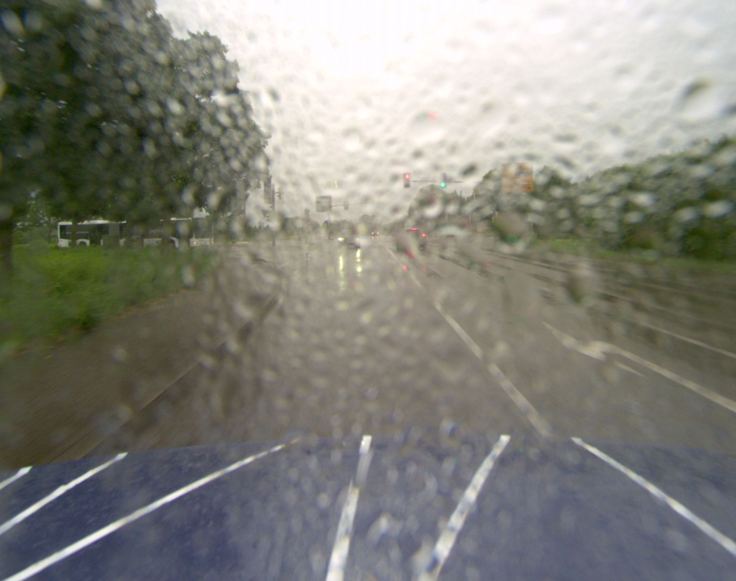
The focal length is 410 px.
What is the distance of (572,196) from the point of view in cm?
6148

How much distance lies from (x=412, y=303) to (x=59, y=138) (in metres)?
6.66

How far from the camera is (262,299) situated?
903cm

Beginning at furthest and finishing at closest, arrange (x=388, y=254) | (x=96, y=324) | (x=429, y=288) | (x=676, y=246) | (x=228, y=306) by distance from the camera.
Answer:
(x=388, y=254)
(x=676, y=246)
(x=429, y=288)
(x=228, y=306)
(x=96, y=324)

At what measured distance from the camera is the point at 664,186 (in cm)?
1404

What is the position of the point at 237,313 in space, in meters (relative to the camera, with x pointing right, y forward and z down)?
(-2.36, 7.50, 0.39)

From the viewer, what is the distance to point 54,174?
5.76m

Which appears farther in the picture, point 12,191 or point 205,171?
point 205,171

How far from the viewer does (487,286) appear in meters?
11.2

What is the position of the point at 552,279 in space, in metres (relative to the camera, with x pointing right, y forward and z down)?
(5.56, 12.47, -0.38)

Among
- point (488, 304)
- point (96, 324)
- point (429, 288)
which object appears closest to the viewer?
point (96, 324)

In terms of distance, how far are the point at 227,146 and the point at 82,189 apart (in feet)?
31.9

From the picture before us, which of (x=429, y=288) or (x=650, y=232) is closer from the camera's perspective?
(x=429, y=288)

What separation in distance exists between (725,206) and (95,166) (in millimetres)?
17445

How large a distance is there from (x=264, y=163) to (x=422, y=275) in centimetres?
873

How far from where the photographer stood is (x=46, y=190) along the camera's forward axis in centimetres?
573

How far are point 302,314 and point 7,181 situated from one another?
5.05 m

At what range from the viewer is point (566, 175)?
6203cm

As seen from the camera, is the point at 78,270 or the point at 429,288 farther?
the point at 78,270

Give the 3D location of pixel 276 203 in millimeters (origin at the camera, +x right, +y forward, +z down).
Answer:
(-9017, 39227, -8554)

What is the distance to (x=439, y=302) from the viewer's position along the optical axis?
8.74 meters

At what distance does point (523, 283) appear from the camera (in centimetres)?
1158

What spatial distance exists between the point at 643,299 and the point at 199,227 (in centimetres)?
3495
